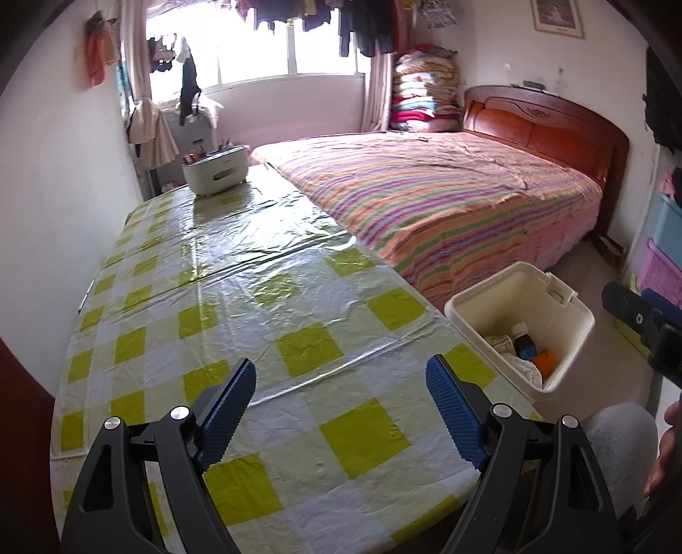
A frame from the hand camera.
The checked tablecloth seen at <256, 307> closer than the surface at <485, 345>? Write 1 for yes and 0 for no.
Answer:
0
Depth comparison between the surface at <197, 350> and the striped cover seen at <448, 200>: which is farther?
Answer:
The striped cover seen at <448, 200>
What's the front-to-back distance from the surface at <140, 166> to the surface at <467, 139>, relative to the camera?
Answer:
About 382 mm
